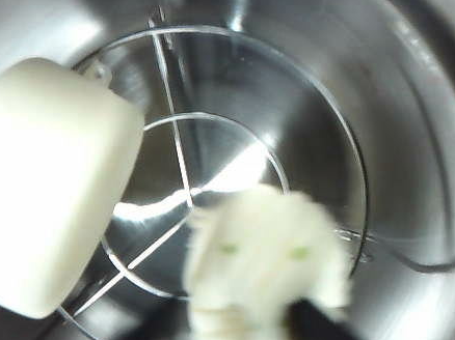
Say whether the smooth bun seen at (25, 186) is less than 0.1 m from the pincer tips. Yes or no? yes
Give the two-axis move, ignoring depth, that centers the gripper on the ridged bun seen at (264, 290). 0.006 m to the right and 0.012 m up, roughly.
